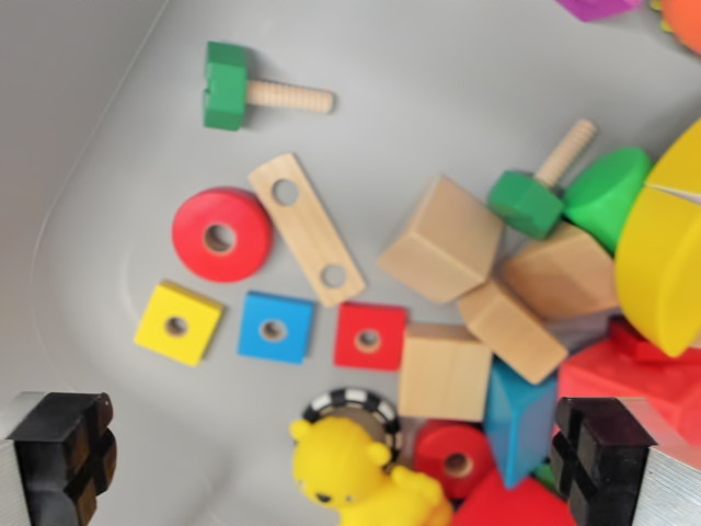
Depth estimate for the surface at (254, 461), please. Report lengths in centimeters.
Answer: about 32.8 cm
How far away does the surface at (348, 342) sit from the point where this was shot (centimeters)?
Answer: about 29.8 cm
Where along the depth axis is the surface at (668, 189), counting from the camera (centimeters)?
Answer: about 22.6 cm
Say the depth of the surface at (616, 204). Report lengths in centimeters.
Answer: about 24.3 cm
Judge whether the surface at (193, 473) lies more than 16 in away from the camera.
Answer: no
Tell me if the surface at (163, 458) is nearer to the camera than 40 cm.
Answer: yes
